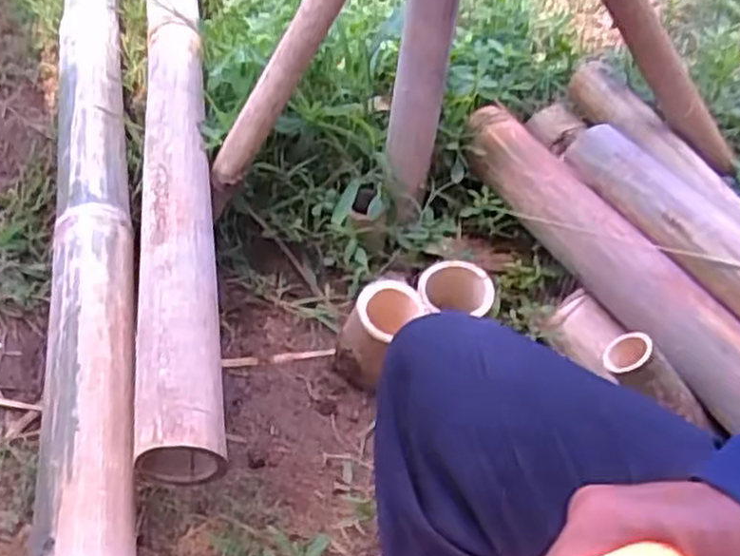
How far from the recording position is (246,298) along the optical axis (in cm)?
90.5

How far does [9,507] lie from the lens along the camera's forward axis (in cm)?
69.8

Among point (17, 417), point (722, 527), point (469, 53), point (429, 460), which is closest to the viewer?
point (722, 527)

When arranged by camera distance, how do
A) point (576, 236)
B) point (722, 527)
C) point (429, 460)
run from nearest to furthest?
point (722, 527), point (429, 460), point (576, 236)

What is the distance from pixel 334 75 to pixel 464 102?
0.22 meters

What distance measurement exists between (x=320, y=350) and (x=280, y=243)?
0.16 metres

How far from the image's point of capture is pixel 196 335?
0.64 metres

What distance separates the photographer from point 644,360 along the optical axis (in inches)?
29.40

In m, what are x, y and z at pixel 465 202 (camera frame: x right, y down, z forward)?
(0.116, -0.093, 0.963)

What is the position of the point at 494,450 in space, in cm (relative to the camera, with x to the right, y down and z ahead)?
(8.2, 11.6, 52.9)

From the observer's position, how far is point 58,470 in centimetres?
58.7

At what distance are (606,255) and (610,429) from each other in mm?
352

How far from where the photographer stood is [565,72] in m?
1.10

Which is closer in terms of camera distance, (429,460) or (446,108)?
(429,460)

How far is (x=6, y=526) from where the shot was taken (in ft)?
2.24

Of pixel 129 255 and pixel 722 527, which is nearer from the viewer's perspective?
pixel 722 527

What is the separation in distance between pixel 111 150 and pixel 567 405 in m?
0.57

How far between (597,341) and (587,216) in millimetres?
137

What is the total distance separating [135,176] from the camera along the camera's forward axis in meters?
0.91

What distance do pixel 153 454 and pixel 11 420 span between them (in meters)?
0.28

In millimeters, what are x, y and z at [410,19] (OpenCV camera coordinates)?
(41, -270, 800)

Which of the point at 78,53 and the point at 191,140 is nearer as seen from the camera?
the point at 191,140

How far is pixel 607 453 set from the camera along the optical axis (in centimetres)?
51.3
